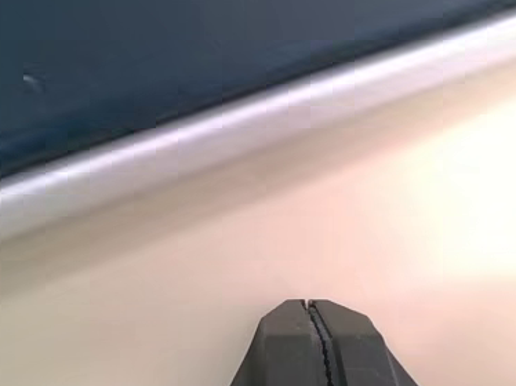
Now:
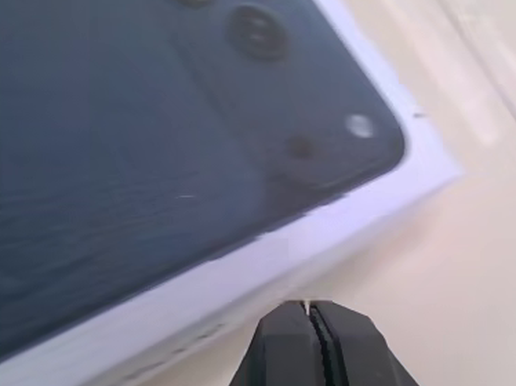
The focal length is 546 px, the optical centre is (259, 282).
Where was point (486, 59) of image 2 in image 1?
out of view
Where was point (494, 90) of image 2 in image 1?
out of view
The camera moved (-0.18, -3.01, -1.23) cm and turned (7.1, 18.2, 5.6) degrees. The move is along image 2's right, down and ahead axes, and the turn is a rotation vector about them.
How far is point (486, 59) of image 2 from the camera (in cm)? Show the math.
Same point in image 1: out of view, so can't triangulate
Depth by eye ≈ 24.2 cm
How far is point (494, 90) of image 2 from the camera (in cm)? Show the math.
Same point in image 1: out of view, so can't triangulate
Depth by eye ≈ 23.8 cm
